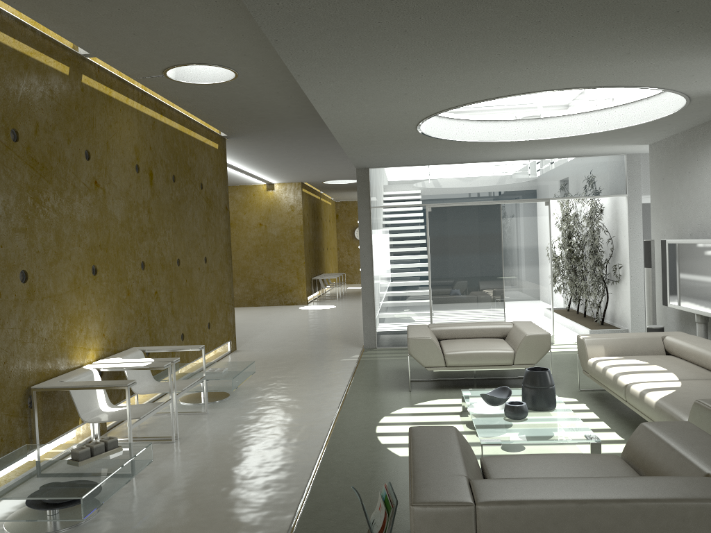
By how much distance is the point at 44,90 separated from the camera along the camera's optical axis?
15.6 feet

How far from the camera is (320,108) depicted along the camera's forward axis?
5.06 m

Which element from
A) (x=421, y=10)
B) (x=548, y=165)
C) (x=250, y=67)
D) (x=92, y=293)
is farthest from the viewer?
(x=548, y=165)

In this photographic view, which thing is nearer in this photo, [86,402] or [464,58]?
[464,58]

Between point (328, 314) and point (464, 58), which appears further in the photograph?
point (328, 314)

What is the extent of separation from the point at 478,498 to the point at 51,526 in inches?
104

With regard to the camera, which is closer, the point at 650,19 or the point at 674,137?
the point at 650,19

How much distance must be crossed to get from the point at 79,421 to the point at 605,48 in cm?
476

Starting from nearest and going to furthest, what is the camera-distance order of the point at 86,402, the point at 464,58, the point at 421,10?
the point at 421,10
the point at 464,58
the point at 86,402

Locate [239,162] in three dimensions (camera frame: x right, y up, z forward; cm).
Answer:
(-231, 207, 1229)

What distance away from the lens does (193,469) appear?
4.45 meters

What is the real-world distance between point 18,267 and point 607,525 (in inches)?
157

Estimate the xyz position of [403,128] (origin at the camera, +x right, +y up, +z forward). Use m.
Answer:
(0.48, 1.37, 6.12)

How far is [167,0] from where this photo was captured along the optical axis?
4.22 metres

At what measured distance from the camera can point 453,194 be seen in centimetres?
907

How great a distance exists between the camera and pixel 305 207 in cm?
1693

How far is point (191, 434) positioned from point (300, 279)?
11.3 meters

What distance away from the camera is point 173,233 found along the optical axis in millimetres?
7239

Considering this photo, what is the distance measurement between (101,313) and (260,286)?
36.7 feet

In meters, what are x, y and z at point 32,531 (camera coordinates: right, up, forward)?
(-1.86, -1.52, 3.54)

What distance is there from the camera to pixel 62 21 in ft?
14.8

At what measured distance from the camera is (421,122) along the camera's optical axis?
19.0ft

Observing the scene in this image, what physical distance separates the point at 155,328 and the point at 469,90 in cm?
412
